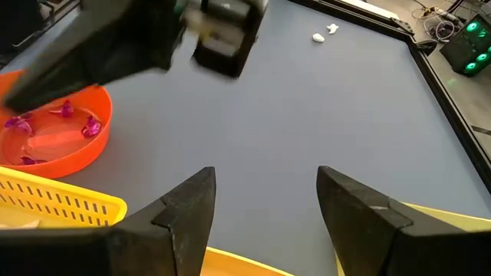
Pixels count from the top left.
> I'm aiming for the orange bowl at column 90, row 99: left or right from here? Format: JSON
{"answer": "left"}
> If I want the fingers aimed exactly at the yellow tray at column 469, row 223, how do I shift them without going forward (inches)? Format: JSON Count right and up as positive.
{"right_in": 9.5, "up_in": -5.2}
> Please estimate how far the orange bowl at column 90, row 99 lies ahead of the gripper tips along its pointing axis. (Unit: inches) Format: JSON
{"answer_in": 7.0}
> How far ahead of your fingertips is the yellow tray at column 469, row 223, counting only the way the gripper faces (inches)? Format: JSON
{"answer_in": 5.1}
